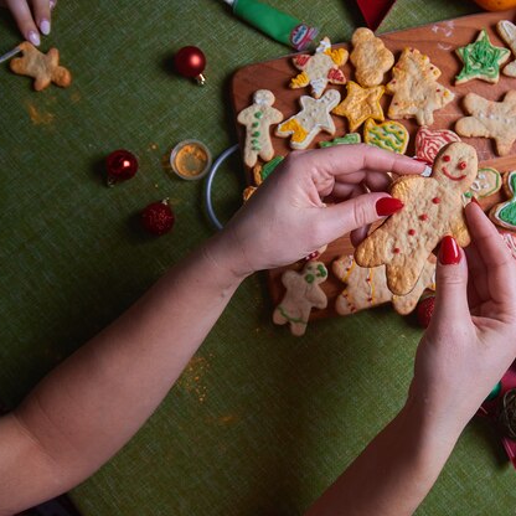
the green iced star cookie located at (481,60) camera range ... 82 cm.
the spot at (287,181) depth value ... 70 cm.
depth at the spot at (129,213) ... 82 cm.
the spot at (320,53) camera depth ... 82 cm.
